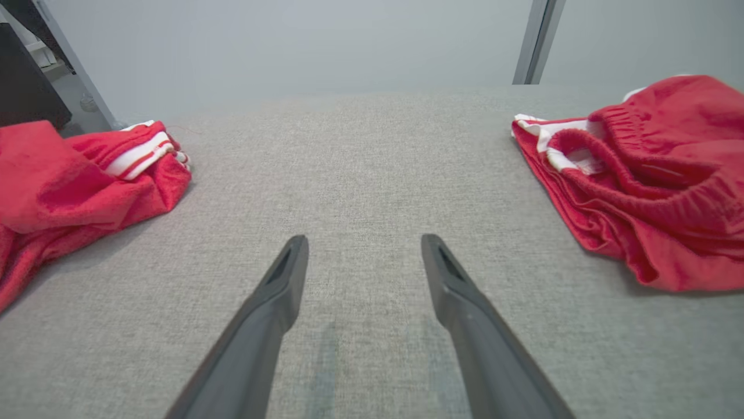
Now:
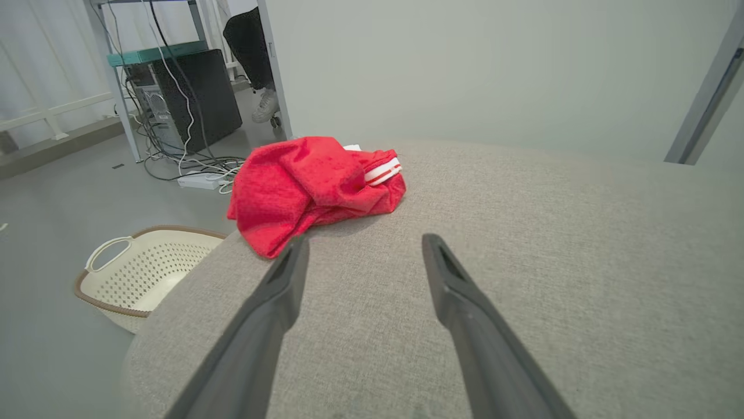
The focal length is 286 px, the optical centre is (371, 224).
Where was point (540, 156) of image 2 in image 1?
[377, 99]
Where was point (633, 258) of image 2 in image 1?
[456, 207]
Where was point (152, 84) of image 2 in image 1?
out of view
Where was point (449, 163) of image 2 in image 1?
[269, 125]
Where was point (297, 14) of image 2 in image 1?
out of view
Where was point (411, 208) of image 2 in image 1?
[200, 198]
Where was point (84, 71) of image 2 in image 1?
out of view
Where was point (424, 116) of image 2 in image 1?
[269, 72]
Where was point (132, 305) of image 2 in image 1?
out of view
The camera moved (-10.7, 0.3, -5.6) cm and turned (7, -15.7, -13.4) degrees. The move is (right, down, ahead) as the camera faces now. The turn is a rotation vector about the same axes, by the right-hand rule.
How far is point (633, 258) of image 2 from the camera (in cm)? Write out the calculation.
Same point in image 1: (456, 207)
Lens distortion: too large to triangulate
Depth: about 21.9 cm
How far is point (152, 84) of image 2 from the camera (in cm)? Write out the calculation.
Same point in image 1: out of view, so can't triangulate
Depth: about 124.8 cm
